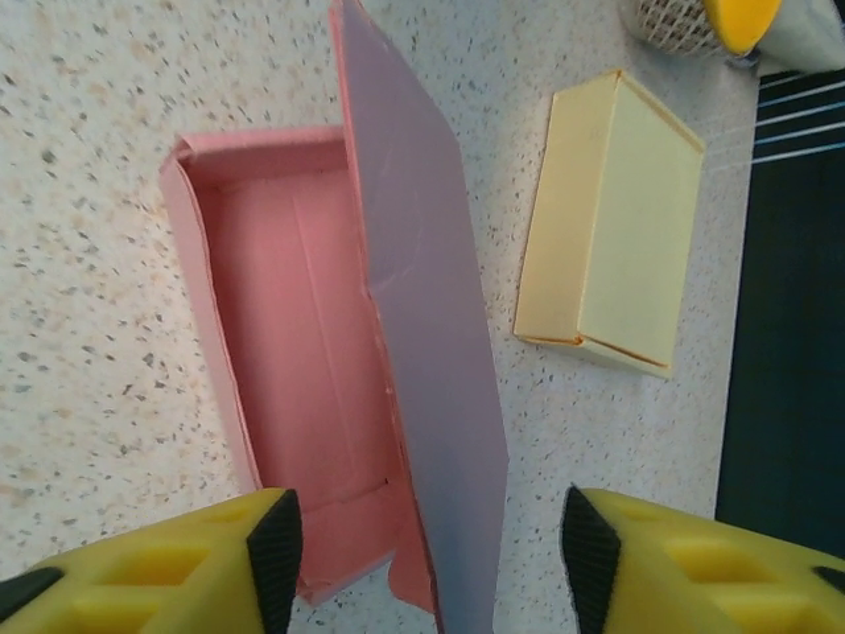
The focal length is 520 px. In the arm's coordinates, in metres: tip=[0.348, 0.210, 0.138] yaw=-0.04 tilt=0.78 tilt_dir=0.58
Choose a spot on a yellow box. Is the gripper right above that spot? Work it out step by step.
Yellow box: at (614, 225)
Going straight down, the gripper lands at: (224, 410)
Offset right in the image ~ 0.195 m
Offset up in the image ~ 0.078 m
Image right, in the arm's axes = (cos(yaw), sin(yaw)) = (cos(-0.04), sin(-0.04)) = (0.999, -0.040)
Image up, in the arm's axes = (-sin(yaw), cos(yaw)) = (0.040, 0.999)
Move = offset right * image right + offset up * image up = 0.195 * (0.999, -0.040) + 0.078 * (0.040, 0.999) = (0.198, 0.070) m
Target = tip + move = (0.348, 0.210) + (0.198, 0.070) = (0.546, 0.280) m
Distance to move = sqrt(0.198**2 + 0.070**2) = 0.210 m
Lined up (within 0.02 m)? 0.210 >= 0.02, so no
